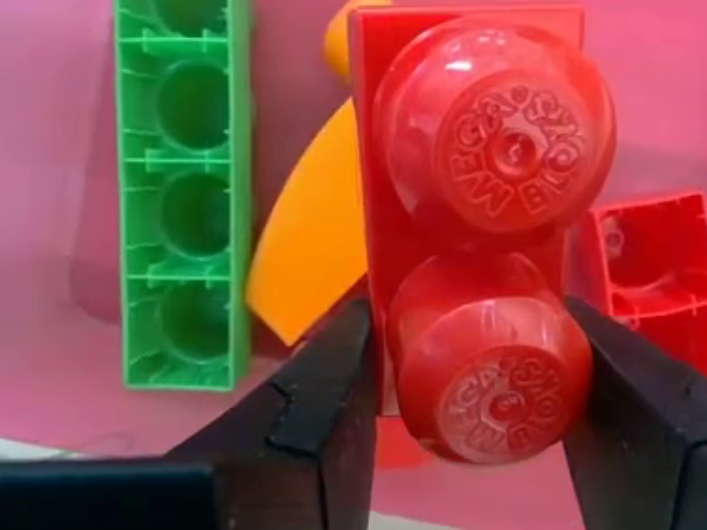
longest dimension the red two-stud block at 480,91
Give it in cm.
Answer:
approx. 6.2 centimeters
